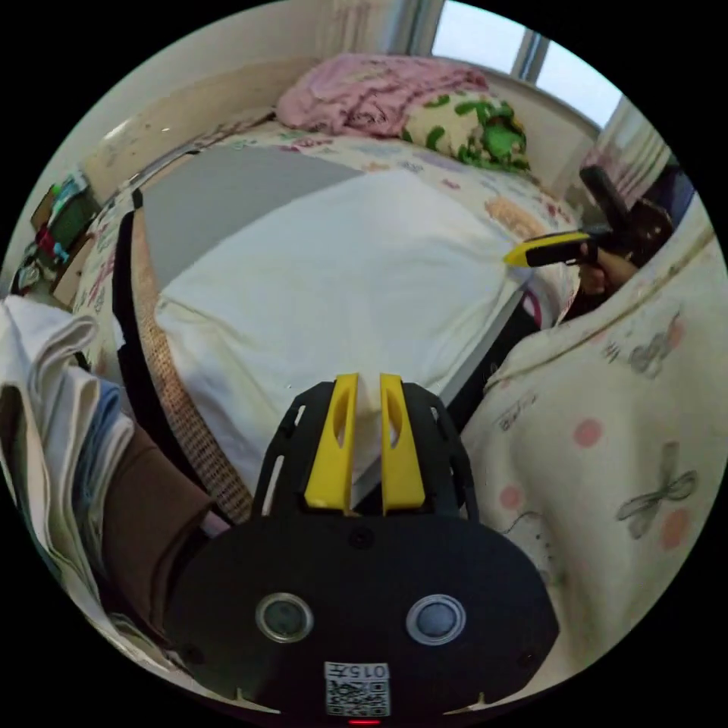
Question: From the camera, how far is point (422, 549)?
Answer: Approx. 1.7 inches

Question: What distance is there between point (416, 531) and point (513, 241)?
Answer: Approx. 27.4 inches

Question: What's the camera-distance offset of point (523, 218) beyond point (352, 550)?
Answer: Approx. 18.2 inches

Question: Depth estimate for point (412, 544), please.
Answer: Approx. 1.7 inches

